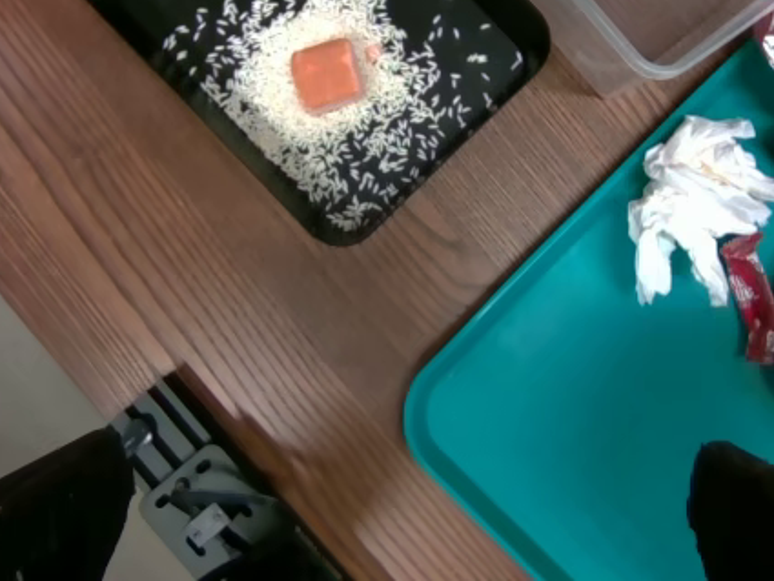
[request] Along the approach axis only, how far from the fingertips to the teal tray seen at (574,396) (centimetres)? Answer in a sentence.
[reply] To be level with the teal tray seen at (574,396), the gripper must still advance 23.5 centimetres.
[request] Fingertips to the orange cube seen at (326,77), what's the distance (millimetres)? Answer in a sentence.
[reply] The straight-line distance between the gripper tips and the orange cube seen at (326,77) is 303 millimetres.
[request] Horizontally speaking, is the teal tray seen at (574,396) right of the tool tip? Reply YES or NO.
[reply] YES
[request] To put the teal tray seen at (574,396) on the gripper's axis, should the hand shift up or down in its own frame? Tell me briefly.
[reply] Shift down.
